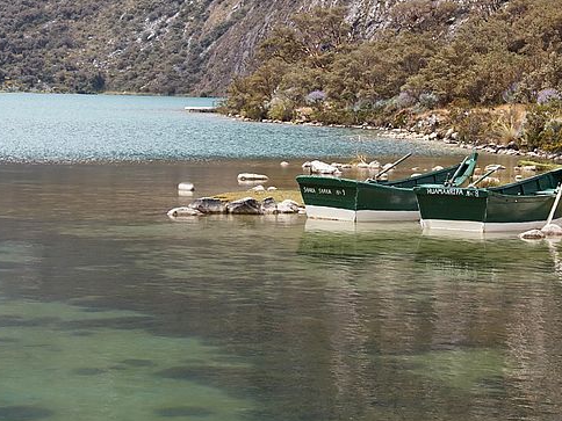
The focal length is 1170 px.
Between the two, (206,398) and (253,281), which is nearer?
(206,398)

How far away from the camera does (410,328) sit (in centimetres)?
2343

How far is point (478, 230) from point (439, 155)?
125 ft

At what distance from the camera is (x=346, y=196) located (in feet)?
133

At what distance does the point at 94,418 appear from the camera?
56.6 feet

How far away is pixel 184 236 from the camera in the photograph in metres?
37.4

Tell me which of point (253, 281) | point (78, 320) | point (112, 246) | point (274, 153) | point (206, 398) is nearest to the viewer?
point (206, 398)

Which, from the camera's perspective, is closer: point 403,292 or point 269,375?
point 269,375

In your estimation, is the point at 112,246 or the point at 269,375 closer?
the point at 269,375

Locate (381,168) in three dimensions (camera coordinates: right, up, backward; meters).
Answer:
(5.50, 2.29, -63.75)

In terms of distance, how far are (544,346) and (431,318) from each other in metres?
3.33

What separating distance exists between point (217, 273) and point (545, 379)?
12.6 m

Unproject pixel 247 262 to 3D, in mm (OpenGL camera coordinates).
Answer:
(-897, -1424, -32039)

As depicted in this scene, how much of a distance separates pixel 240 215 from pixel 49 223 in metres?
7.09

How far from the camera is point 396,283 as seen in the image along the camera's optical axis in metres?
28.9

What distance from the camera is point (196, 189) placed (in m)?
53.0

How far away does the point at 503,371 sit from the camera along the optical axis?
19784 mm

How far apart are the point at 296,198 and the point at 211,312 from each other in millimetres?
21529

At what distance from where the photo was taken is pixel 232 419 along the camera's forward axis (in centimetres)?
1706

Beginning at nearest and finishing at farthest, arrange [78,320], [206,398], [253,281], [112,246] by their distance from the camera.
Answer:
[206,398] → [78,320] → [253,281] → [112,246]

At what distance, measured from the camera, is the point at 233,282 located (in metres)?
28.8

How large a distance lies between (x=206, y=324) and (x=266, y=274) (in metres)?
6.41

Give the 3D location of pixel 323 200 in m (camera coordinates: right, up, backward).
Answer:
(1.50, 0.37, -41.37)
